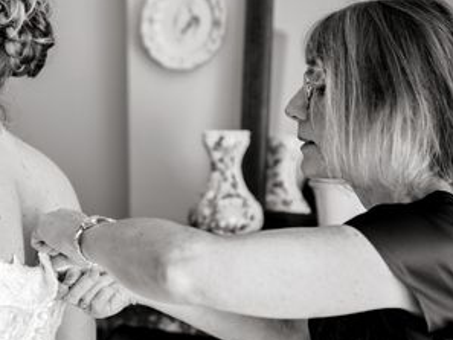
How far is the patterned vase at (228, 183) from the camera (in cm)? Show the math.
Endpoints: (226, 129), (226, 234)
True span ≈ 26.2 cm
Span in the image = 234 - 129 = 105 px
Focal length ≈ 1070 px
Depth = focal length * true span / span in the image = 1070 * 26.2 / 105 = 267.0 cm
